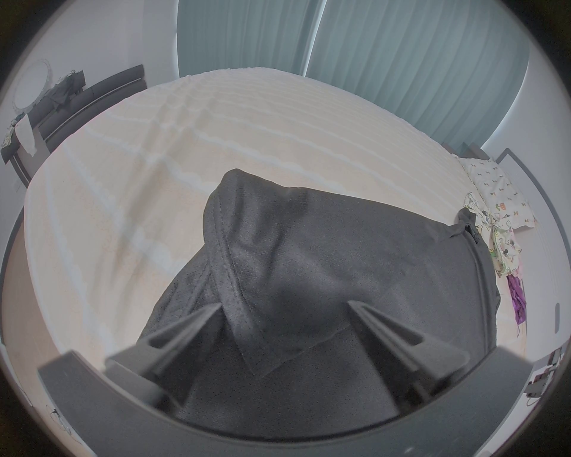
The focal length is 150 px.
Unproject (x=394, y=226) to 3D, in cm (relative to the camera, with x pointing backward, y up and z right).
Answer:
(-16.7, 0.2, 13.7)

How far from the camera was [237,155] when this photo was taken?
0.567 feet

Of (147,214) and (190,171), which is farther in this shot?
(190,171)

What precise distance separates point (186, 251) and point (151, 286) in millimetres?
36

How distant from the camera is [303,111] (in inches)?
12.00

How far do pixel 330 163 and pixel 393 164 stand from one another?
0.168 m

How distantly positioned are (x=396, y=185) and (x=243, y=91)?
0.448 m

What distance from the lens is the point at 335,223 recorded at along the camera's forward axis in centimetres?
14.8

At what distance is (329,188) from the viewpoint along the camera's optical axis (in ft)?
0.566

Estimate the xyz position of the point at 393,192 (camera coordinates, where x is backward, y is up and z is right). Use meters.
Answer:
(-0.203, 0.055, 0.166)

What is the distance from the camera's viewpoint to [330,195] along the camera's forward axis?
159 millimetres

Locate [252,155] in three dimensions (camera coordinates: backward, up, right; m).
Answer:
(-0.177, 0.089, -0.039)

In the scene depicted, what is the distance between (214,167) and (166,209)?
69mm

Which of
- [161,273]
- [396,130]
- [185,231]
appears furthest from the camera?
[396,130]

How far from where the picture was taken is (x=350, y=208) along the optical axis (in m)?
0.164

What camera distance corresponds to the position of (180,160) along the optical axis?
150mm

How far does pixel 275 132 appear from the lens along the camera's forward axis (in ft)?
0.726

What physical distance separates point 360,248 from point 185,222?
0.159 m

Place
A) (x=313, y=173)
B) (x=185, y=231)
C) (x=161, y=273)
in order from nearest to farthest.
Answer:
1. (x=161, y=273)
2. (x=185, y=231)
3. (x=313, y=173)

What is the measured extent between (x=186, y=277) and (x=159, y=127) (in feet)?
0.868

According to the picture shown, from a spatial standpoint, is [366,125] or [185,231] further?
[366,125]

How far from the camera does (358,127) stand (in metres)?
0.329

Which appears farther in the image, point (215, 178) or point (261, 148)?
point (261, 148)
